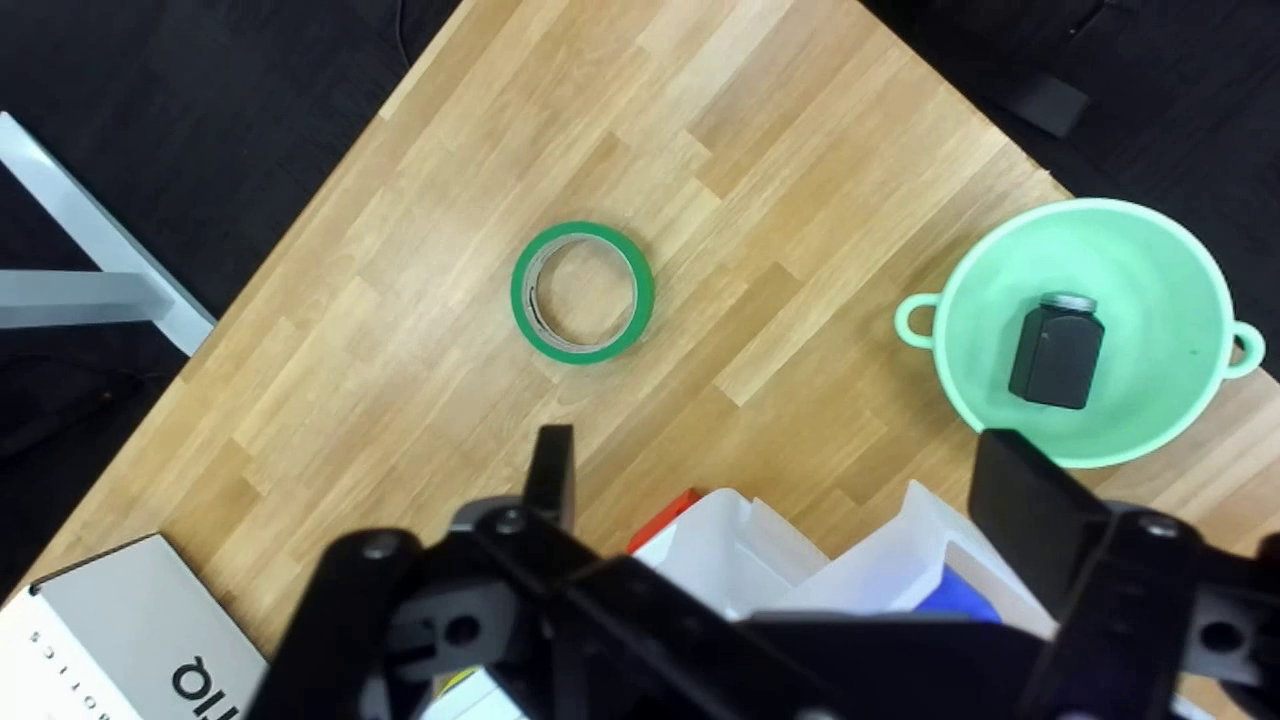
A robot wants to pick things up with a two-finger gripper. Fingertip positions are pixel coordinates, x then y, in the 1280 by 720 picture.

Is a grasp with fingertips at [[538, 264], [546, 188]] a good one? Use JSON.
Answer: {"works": false, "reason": "finger_hits_object"}

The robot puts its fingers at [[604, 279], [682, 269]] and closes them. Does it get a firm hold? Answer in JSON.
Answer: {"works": true}

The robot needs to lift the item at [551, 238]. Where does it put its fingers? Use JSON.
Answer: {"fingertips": [[590, 330], [593, 375]]}

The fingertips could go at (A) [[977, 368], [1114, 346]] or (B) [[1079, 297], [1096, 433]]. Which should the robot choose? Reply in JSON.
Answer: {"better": "A", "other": "slips"}

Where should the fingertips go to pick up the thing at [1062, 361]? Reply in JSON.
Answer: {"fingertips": [[983, 339], [1111, 358]]}

